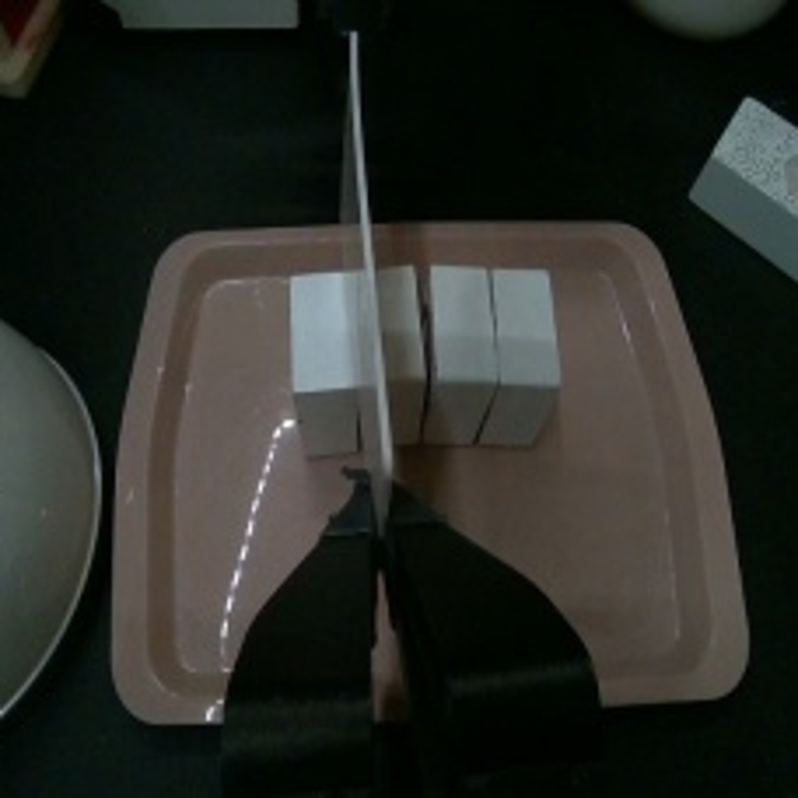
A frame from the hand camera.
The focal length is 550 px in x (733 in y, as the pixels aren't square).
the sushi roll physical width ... 2.0 centimetres
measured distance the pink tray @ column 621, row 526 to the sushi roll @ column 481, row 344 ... 7.6 centimetres
